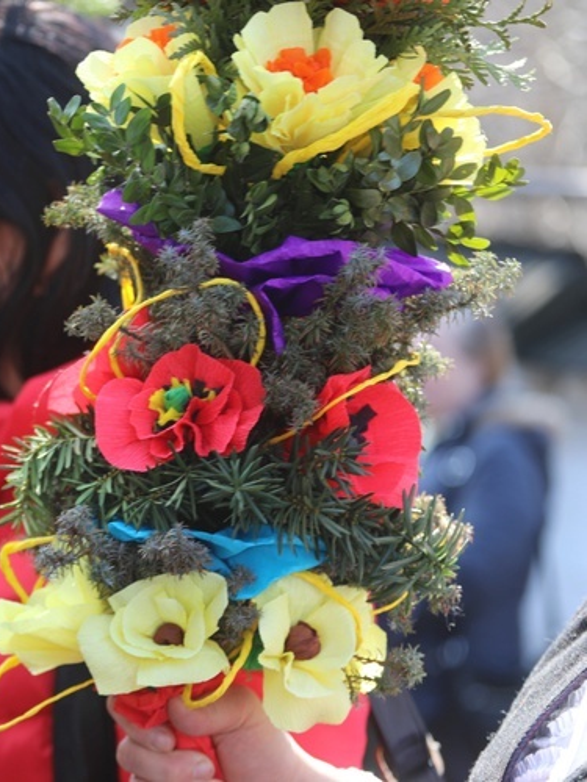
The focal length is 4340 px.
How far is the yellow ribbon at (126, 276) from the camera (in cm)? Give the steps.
Endpoints: (111, 242), (130, 310)
Physical span ≈ 3.7 cm
Span in the image = sqrt((130 - 111)^2 + (310 - 242)^2) = 71 px
Distance from the camera = focal length * physical span / span in the image = 4340 * 3.7 / 71 = 226.2 cm
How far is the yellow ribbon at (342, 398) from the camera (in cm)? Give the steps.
Endpoints: (268, 443), (420, 355)
Physical span ≈ 8.9 cm
Span in the image = sqrt((420 - 268)^2 + (443 - 355)^2) = 176 px
Distance from the camera = focal length * physical span / span in the image = 4340 * 8.9 / 176 = 219.5 cm
